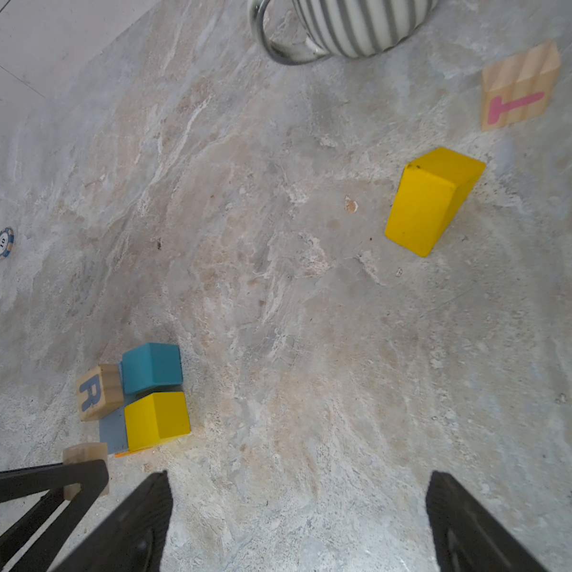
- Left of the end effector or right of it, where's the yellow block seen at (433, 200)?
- right
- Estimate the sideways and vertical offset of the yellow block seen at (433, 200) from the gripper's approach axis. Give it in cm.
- 7.4 cm right / 5.9 cm up
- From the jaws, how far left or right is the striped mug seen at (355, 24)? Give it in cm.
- 3.7 cm right
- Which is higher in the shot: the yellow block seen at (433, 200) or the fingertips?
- the yellow block seen at (433, 200)
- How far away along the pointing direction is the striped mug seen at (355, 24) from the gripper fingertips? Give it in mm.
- roughly 172 mm
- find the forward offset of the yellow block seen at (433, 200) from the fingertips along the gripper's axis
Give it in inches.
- roughly 4.4 in
